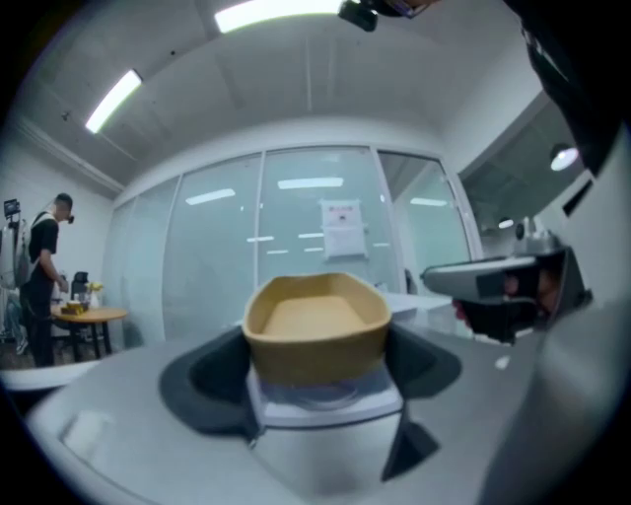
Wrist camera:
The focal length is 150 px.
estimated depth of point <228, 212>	1129 millimeters
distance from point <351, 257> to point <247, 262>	760 millimeters
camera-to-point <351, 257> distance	1056 millimeters
